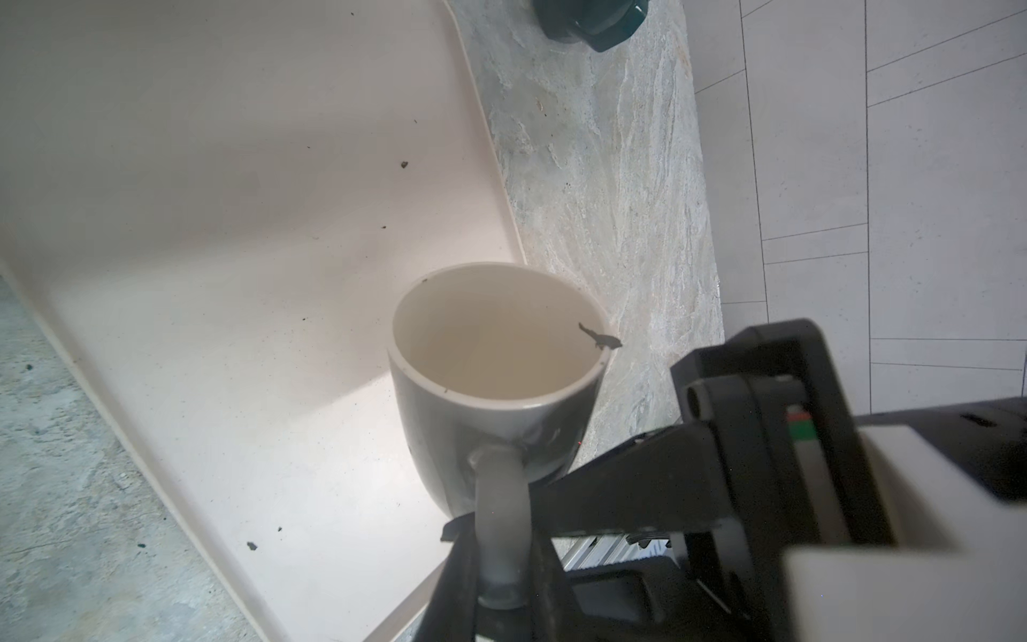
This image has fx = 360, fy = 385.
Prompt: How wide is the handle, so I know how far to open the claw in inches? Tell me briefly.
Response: The width of the handle is 0.5 inches.

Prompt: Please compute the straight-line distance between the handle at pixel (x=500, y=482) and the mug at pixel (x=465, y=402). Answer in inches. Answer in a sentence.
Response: Going straight from the handle at pixel (x=500, y=482) to the mug at pixel (x=465, y=402) covers 0.9 inches.

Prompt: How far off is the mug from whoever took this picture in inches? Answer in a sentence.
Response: Relative to the camera, the mug sits at a depth of 3.9 inches.

